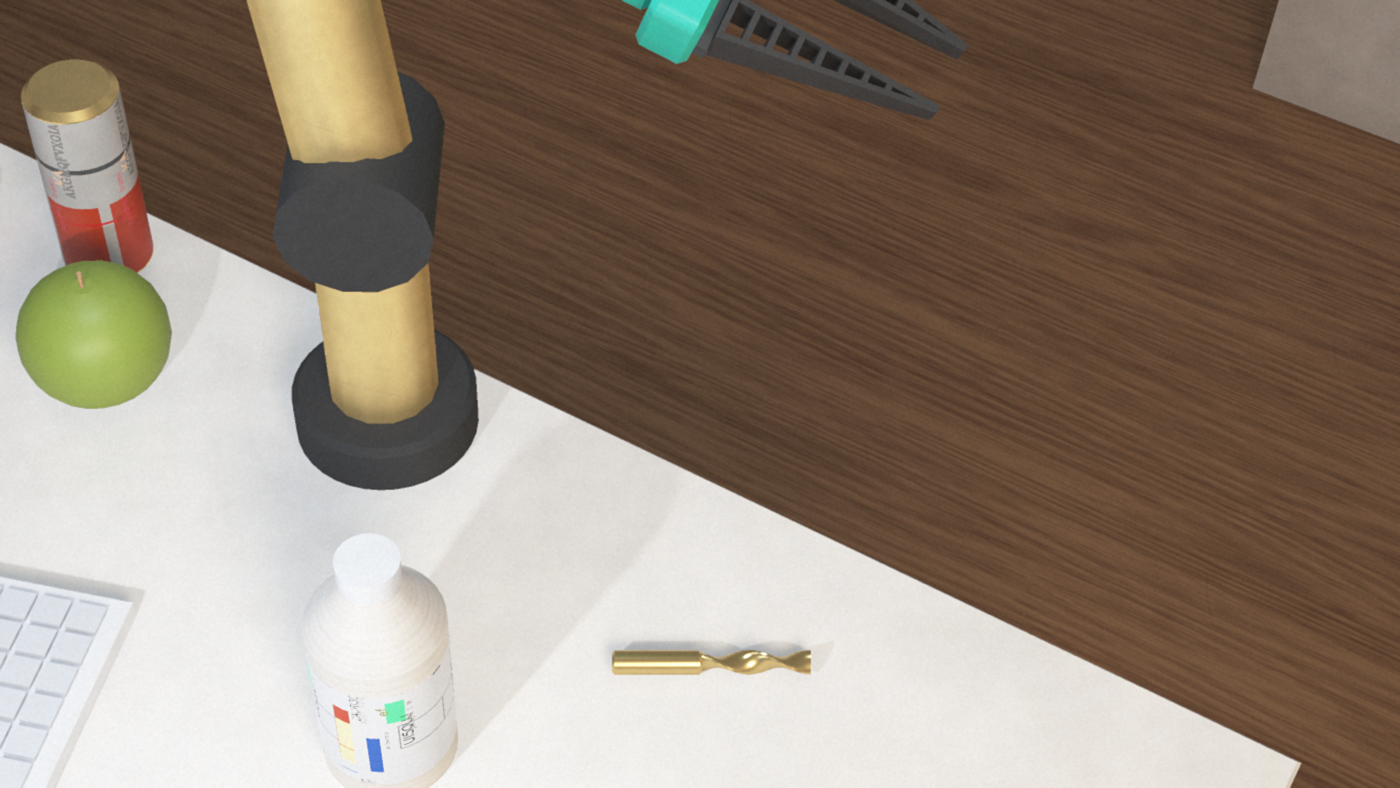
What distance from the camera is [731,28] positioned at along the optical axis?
2750mm

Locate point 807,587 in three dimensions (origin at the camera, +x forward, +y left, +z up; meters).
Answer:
(1.148, -0.057, -0.103)

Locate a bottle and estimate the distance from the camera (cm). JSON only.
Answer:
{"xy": [381, 669], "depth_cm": 97.4}

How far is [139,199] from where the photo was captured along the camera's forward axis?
1.252 metres

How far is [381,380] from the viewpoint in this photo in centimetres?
114.1

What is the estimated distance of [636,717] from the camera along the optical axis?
3.577ft

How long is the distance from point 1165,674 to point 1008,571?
0.618 feet

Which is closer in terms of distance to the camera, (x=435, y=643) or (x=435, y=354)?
(x=435, y=643)

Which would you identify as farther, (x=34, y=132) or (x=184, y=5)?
(x=184, y=5)

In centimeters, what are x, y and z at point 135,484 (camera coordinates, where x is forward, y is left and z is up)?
(117.8, 30.9, -5.0)

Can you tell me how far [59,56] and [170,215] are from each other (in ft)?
1.086

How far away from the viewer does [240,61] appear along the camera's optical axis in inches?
105.23

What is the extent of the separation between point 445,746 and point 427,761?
13 mm

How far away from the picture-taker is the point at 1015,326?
2421 mm

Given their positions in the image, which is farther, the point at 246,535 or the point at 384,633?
the point at 246,535

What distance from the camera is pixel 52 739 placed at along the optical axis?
105.3 centimetres

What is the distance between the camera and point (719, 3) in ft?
3.309

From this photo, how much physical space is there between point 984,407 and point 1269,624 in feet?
1.262
